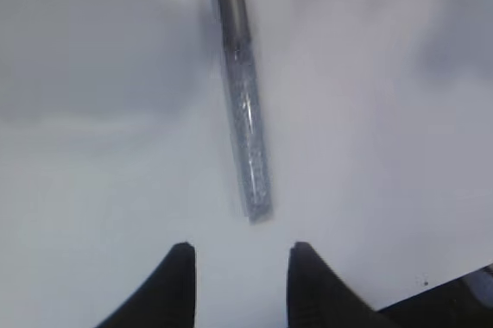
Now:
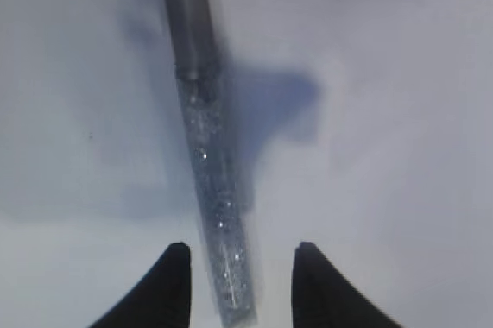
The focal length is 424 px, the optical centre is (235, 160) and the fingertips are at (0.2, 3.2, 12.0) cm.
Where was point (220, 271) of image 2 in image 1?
[247, 174]
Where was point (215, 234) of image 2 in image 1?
[243, 149]
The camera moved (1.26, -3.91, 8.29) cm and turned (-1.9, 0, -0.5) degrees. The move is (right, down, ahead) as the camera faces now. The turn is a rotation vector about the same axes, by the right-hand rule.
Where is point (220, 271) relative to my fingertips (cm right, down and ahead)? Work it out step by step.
Same point in image 1: (247, 174)
Lens distortion: small
With the camera's turn undone = (247, 174) rotated by (1.9, 0, 0.5) degrees = (247, 160)
Disparity in y = 160 − 271 = -111 px
Pixels from centre = 160 − 160 = 0 px
Depth = (focal length × move down − pixels from centre × move ahead) ÷ disparity = (424 × (-3.91) − 0 × 8.29) ÷ (-111) = (-1657.84 − 0) ÷ (-111) = -1657.84 ÷ (-111) = 14.9 cm
Right of the camera = (x − centre x) × depth ÷ focal length = (220 − 235) × 14.9 ÷ 424 = -0.5 cm
Down from the camera = (y − centre y) × depth ÷ focal length = (271 − 160) × 14.9 ÷ 424 = 3.9 cm
From the fingertips = (right, down, depth) − fingertips = (-0.5, 3.9, 14.9) − (0.2, 3.2, 12.0) = (-0.7, 0.7, 2.9) cm
Between the fingers? no
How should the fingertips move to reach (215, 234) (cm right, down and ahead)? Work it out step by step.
Same point in image 1: (243, 149)
Lens distortion: small
With the camera's turn undone = (243, 149) rotated by (1.9, 0, 0.5) degrees = (243, 135)
Disparity in y = 135 − 234 = -99 px
Pixels from centre = 135 − 160 = -25 px
Depth = (focal length × move down − pixels from centre × move ahead) ÷ disparity = (424 × (-3.91) − (-25) × 8.29) ÷ (-99) = (-1657.84 − (-207.25)) ÷ (-99) = -1450.59 ÷ (-99) = 14.7 cm
Right of the camera = (x − centre x) × depth ÷ focal length = (215 − 235) × 14.7 ÷ 424 = -0.7 cm
Down from the camera = (y − centre y) × depth ÷ focal length = (234 − 160) × 14.7 ÷ 424 = 2.6 cm
From the fingertips = (right, down, depth) − fingertips = (-0.7, 2.6, 14.7) − (0.2, 3.2, 12.0) = (-0.9, -0.6, 2.7) cm
Between the fingers? no
